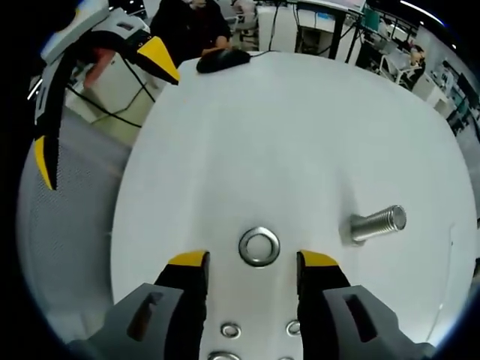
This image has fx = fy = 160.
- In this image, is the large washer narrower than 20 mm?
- no
